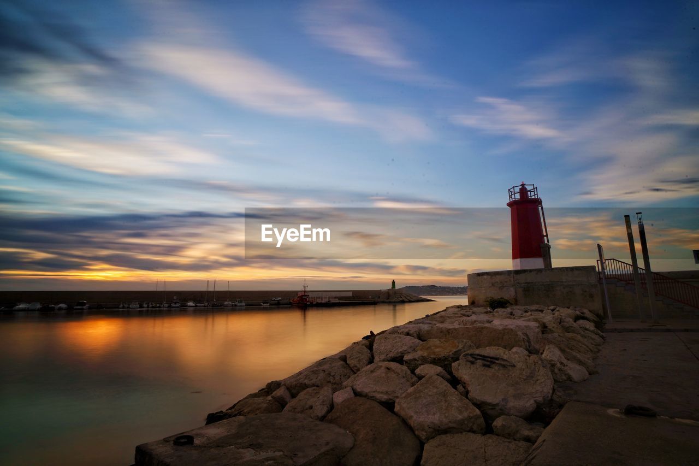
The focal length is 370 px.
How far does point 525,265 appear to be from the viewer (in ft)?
55.8

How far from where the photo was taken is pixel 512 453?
9.73 feet

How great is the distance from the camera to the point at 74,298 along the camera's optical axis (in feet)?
188

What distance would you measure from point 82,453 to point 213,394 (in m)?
3.75

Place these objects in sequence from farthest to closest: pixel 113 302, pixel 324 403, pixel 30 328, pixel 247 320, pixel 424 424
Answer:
pixel 113 302
pixel 247 320
pixel 30 328
pixel 324 403
pixel 424 424

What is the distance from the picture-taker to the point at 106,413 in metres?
8.05

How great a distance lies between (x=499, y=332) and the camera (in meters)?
4.78

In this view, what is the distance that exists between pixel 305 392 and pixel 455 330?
2.20m

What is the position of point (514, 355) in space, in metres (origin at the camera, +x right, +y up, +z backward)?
(1.80, -1.34, -4.06)

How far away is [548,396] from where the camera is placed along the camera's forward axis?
11.7 feet

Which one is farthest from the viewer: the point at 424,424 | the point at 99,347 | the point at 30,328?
the point at 30,328

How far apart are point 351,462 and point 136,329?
30.5 metres

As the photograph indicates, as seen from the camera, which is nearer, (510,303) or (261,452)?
(261,452)

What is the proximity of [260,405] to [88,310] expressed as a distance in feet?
194

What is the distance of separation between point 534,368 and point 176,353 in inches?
668

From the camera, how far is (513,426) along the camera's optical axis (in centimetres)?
323

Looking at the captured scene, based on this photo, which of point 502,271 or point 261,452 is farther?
point 502,271

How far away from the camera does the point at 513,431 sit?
3.21m

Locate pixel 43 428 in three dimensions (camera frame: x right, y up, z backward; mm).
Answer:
(-5982, -3821, -7250)

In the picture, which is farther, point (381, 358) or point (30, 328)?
point (30, 328)

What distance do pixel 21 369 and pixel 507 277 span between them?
18.5m

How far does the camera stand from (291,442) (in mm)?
3242

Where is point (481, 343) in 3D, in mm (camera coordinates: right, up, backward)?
(1705, -1428, -4777)
